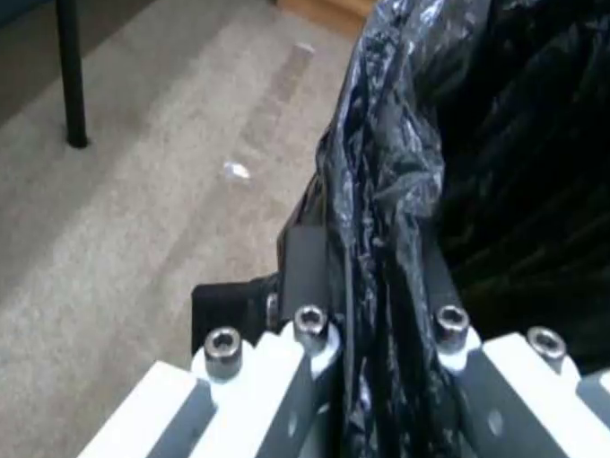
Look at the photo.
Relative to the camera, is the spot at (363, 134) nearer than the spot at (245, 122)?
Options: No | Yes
Yes

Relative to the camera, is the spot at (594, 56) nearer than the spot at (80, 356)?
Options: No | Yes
Yes

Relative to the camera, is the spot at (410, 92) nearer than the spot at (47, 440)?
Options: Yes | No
Yes

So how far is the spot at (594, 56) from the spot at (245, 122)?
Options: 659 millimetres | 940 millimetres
659 millimetres

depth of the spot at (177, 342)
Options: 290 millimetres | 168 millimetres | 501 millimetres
501 millimetres

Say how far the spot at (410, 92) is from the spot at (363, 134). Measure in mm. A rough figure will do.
17 millimetres

